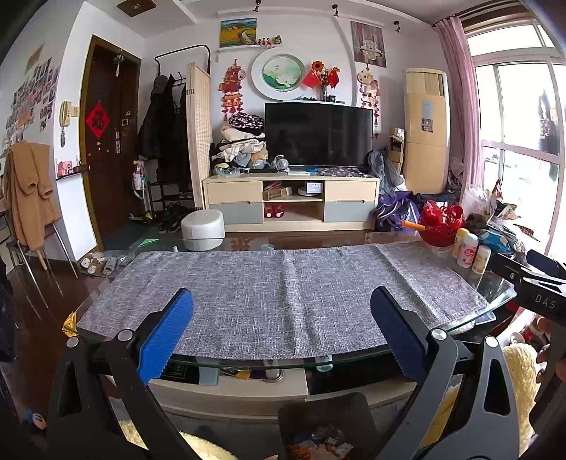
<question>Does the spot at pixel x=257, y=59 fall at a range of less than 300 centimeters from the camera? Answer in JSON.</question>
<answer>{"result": true}</answer>
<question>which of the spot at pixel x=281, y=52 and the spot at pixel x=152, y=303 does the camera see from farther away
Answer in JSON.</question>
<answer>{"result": "spot at pixel x=281, y=52"}</answer>
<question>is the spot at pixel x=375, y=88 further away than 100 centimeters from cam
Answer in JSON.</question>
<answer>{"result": true}</answer>
